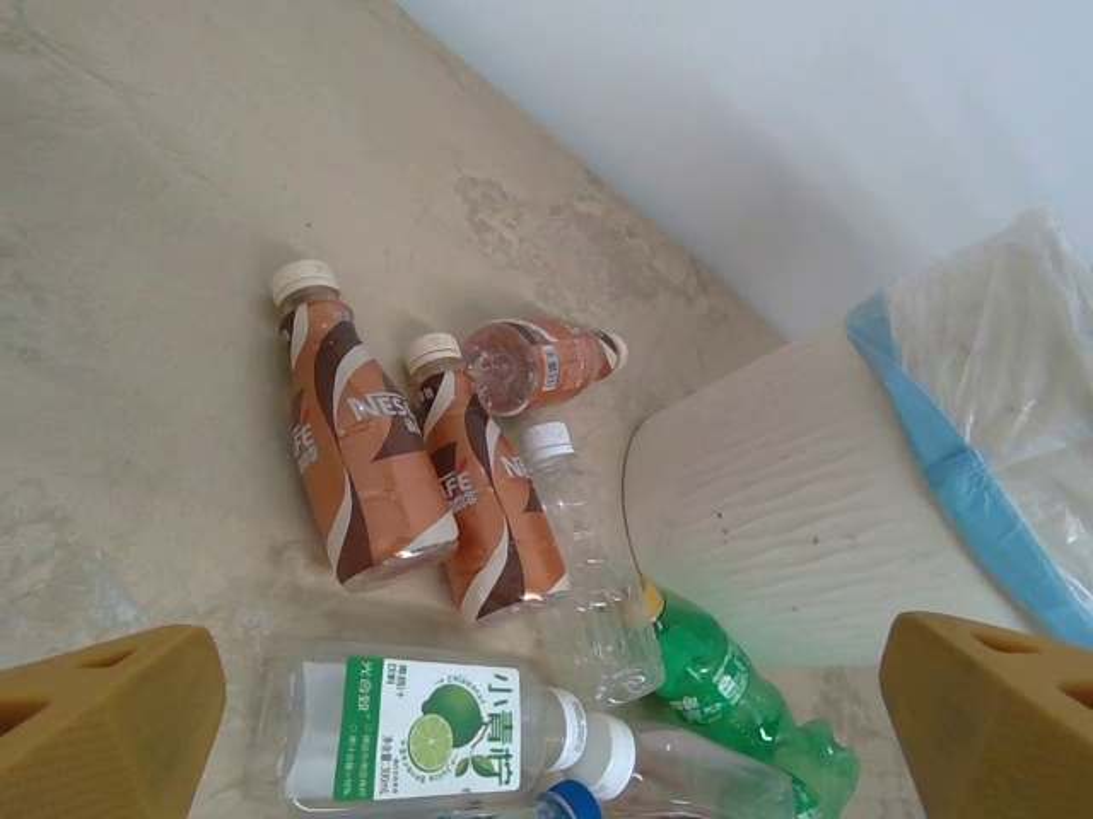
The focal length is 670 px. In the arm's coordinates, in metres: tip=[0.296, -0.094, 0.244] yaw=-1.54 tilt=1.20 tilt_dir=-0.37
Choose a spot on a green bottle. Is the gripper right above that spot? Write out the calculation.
Green bottle: pixel (714, 690)
Spot straight below the gripper: (86, 753)
Offset right in the picture: about 0.316 m
Offset up in the picture: about 0.054 m
Picture right, in the arm's axes = (cos(yaw), sin(yaw)) = (cos(-1.54), sin(-1.54)) = (0.031, -1.000)
Picture up, in the arm's axes = (-sin(yaw), cos(yaw)) = (1.000, 0.031)
Move = offset right * picture right + offset up * picture up = 0.316 * (0.031, -1.000) + 0.054 * (1.000, 0.031) = (0.064, -0.314) m
Target = tip + move = (0.296, -0.094) + (0.064, -0.314) = (0.360, -0.408) m
Length of the move = sqrt(0.064^2 + (-0.314)^2) = 0.320 m
Lined up (within 0.02 m)? 0.320 >= 0.02, so no
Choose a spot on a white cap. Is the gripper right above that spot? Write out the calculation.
White cap: pixel (301, 273)
Spot straight below the gripper: (86, 753)
Offset right in the picture: about 0.016 m
Offset up in the picture: about 0.216 m
Picture right, in the arm's axes = (cos(yaw), sin(yaw)) = (cos(-1.54), sin(-1.54)) = (0.031, -1.000)
Picture up, in the arm's axes = (-sin(yaw), cos(yaw)) = (1.000, 0.031)
Move = offset right * picture right + offset up * picture up = 0.016 * (0.031, -1.000) + 0.216 * (1.000, 0.031) = (0.216, -0.009) m
Target = tip + move = (0.296, -0.094) + (0.216, -0.009) = (0.512, -0.103) m
Length of the move = sqrt(0.216^2 + (-0.009)^2) = 0.216 m
Lined up (within 0.02 m)? 0.216 >= 0.02, so no
